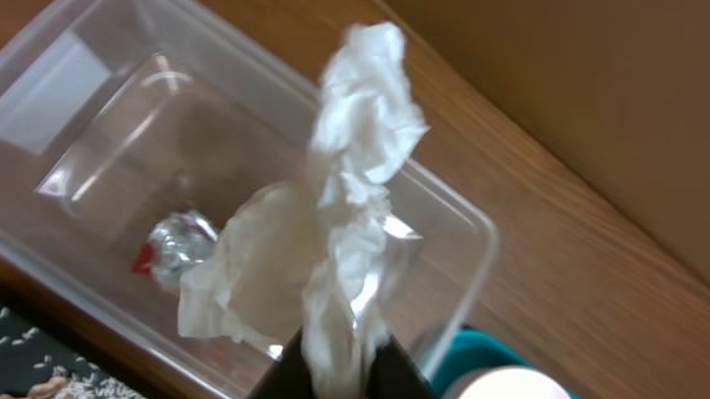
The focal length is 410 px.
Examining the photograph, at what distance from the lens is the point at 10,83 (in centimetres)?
25.5

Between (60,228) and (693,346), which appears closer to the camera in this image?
(60,228)

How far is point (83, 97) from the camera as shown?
30.7 centimetres

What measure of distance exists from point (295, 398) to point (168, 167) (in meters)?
0.315

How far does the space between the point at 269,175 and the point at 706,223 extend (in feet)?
1.252

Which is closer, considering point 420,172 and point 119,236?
point 420,172

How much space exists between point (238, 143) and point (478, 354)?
0.917ft

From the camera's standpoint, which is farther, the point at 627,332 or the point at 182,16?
the point at 627,332

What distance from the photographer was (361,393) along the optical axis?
0.238 ft

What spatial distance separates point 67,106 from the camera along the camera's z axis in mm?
299

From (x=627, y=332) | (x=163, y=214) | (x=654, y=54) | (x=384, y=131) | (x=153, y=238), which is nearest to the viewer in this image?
(x=384, y=131)

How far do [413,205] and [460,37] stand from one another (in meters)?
0.164

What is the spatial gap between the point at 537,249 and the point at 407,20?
25.6cm

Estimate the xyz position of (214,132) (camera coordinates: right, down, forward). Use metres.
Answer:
(-0.121, -0.058, 0.345)

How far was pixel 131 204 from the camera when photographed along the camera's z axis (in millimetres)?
324

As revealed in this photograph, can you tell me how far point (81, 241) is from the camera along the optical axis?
0.312 m

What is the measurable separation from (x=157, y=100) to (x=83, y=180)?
0.088 meters

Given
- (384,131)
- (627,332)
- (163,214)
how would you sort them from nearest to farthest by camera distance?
(384,131), (163,214), (627,332)

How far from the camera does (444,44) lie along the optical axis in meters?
0.384

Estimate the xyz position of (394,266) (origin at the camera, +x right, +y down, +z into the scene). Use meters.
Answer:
(0.035, 0.060, 0.362)

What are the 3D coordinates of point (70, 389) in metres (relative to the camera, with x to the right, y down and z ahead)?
(-0.214, 0.143, 0.294)

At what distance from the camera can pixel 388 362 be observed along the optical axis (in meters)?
0.073

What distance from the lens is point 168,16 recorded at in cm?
29.0
